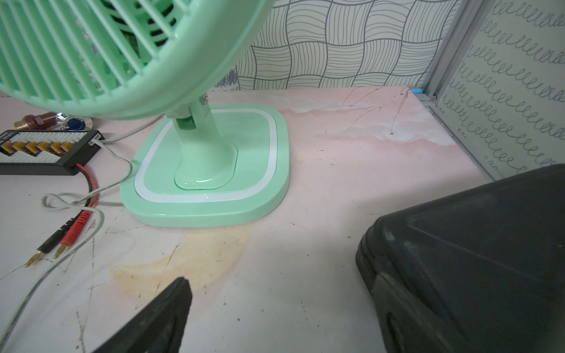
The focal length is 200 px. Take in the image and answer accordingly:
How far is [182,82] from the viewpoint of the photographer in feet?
0.272

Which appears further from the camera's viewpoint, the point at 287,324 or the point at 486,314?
the point at 287,324

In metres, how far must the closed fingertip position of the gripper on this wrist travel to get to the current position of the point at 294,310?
0.080

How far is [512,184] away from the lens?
146 millimetres

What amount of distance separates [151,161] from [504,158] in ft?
1.585

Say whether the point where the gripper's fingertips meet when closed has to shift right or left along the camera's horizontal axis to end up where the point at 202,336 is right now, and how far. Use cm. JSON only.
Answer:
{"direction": "left", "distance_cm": 5.8}

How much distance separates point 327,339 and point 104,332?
168mm

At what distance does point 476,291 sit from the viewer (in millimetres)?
103

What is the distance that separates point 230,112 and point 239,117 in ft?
0.067

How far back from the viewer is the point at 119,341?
0.060 metres

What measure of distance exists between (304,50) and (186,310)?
15.75 inches

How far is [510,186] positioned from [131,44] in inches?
9.57

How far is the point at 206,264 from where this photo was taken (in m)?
0.180

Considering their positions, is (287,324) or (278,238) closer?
(287,324)

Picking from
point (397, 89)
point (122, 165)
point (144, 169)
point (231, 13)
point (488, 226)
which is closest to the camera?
point (231, 13)

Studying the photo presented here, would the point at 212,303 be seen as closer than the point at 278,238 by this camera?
Yes

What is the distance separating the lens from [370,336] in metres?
0.144

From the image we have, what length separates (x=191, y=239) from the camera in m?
0.196

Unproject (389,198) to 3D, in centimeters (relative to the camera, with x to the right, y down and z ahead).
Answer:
(12.2, 2.7, 21.9)

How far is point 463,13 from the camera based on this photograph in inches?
12.78

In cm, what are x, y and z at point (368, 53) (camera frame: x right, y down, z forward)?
(16.9, -20.9, 37.5)

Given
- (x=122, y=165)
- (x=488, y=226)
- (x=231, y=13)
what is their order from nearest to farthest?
(x=231, y=13)
(x=488, y=226)
(x=122, y=165)

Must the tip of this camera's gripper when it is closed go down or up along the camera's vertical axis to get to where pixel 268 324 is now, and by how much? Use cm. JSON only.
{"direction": "down", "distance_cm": 5.7}

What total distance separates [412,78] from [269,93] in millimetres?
299

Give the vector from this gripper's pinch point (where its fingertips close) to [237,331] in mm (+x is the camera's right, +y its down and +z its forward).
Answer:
(-32, 61, 53)

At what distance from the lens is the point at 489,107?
1.013 ft

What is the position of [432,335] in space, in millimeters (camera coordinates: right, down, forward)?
(47, 47, 61)
